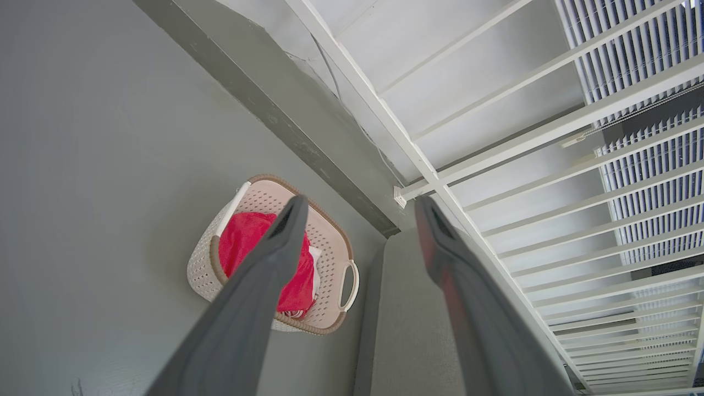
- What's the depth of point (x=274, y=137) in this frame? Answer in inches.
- Roughly 29.9 in from the viewpoint.
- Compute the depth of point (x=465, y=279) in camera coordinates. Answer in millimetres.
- Approximately 69 mm.
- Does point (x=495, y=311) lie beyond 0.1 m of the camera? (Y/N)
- N.
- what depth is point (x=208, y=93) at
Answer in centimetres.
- I'd estimate 63.9 cm.
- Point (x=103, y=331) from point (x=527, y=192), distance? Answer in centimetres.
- Approximately 117.0 cm.
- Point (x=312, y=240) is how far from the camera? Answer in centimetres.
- Approximately 62.9 cm.
